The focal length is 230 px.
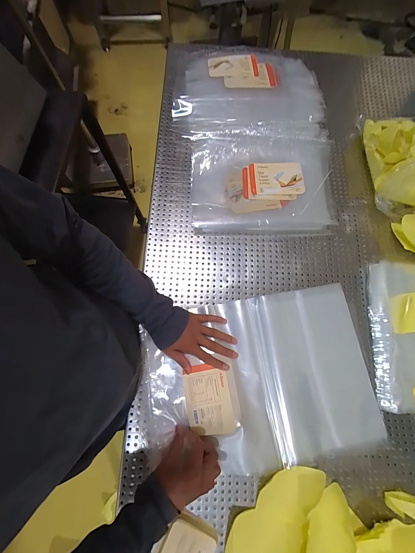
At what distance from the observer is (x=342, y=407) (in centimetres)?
48.0

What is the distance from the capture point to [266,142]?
1.901 feet

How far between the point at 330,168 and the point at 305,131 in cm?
11.0

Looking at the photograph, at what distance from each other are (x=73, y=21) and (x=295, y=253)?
2.04 meters

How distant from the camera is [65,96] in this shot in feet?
2.12

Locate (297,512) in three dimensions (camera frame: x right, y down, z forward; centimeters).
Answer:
(15.9, 41.9, 41.3)

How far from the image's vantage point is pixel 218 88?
570mm

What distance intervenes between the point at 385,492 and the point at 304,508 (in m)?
0.16

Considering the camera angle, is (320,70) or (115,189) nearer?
(320,70)

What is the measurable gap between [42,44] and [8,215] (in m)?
1.27

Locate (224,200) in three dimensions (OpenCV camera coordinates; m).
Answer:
(0.039, -0.179, 0.548)

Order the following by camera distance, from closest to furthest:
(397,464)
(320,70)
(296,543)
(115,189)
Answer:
(296,543) < (397,464) < (320,70) < (115,189)

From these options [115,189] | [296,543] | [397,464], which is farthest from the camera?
[115,189]

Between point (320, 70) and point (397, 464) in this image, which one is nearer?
point (397, 464)

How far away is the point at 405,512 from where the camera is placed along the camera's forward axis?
41.3 cm

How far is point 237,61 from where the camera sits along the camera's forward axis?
0.60 m

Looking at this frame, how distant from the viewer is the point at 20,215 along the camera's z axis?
0.24 metres

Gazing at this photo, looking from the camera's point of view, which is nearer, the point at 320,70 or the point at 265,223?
the point at 265,223

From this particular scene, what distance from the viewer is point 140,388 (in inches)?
18.11

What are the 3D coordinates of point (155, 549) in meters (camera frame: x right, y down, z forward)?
(-0.092, 0.479, 0.408)

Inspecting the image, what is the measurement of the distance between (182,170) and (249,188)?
17.4 centimetres

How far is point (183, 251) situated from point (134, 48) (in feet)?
5.92

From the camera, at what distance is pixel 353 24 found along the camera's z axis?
163.4 cm
